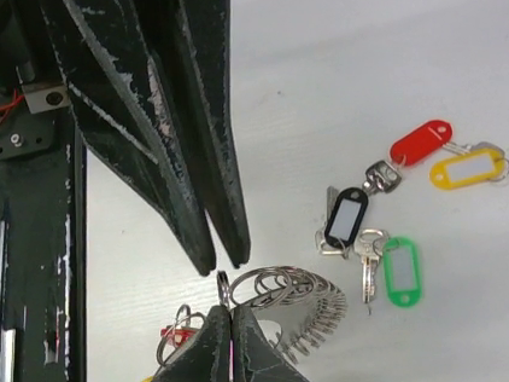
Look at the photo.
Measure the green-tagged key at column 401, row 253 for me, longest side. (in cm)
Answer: 4.8 cm.
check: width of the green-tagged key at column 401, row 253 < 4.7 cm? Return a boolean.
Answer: True
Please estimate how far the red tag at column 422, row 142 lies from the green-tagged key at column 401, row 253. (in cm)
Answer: 8.6 cm.
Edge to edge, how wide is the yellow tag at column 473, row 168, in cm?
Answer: 2.2 cm.
